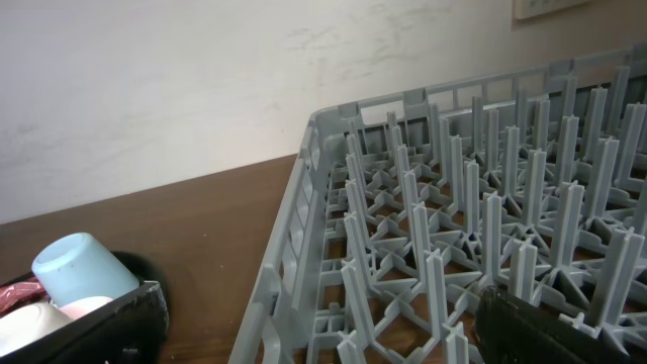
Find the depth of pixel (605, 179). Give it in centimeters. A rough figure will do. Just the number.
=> 29
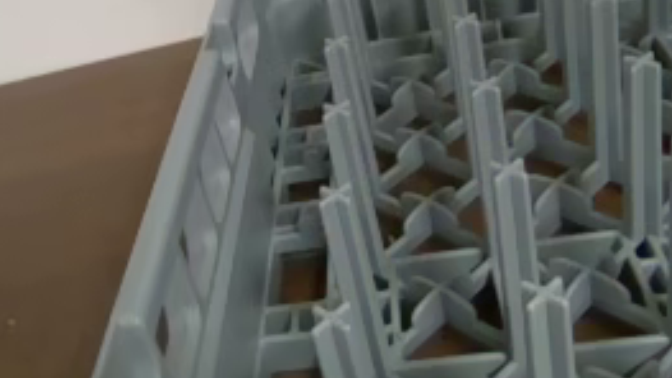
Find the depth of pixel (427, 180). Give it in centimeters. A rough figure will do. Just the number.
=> 39
